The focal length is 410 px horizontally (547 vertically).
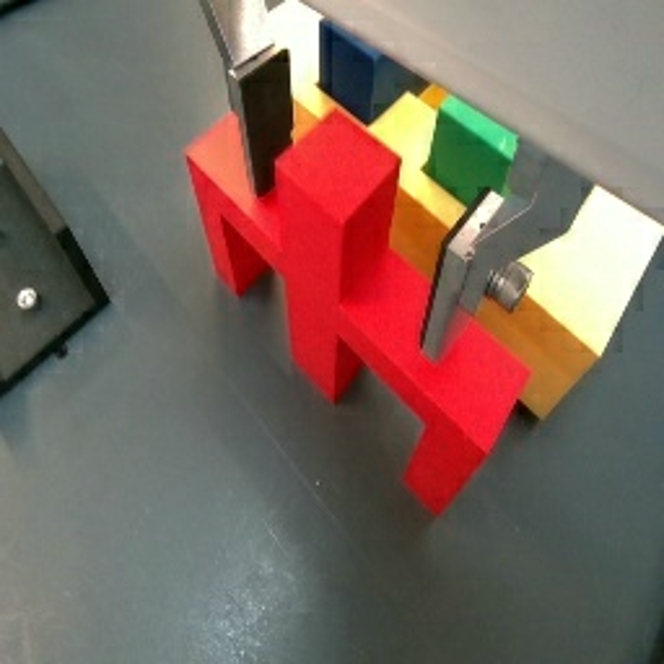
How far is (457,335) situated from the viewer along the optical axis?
136 millimetres

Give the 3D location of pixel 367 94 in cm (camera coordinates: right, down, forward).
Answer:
(2.1, -8.9, 20.2)

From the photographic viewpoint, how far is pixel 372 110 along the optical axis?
0.674 feet

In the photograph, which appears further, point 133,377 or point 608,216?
point 133,377

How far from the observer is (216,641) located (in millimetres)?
165

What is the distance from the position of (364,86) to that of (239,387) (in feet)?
0.428

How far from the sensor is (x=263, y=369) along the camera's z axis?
0.705 ft

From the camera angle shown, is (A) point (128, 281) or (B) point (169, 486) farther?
(A) point (128, 281)

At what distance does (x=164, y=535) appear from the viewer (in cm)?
18.2

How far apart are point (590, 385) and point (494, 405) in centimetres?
11.5

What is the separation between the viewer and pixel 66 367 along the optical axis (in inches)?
8.44

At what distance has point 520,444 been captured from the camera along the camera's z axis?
0.655ft

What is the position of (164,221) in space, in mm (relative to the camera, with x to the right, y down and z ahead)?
(-101, -52, 255)

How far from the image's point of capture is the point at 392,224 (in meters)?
0.210

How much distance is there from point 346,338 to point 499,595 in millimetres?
108

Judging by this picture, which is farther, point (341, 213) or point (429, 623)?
point (429, 623)

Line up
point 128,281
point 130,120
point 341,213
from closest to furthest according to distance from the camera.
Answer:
point 341,213 < point 128,281 < point 130,120

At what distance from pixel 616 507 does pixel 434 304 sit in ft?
0.445

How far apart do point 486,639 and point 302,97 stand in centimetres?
21.4

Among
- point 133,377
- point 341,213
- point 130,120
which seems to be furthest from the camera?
point 130,120

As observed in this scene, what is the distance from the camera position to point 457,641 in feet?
0.545

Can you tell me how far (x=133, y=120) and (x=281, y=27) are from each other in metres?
0.126

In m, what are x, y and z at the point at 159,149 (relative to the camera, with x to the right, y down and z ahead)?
(-0.116, -0.096, 0.282)
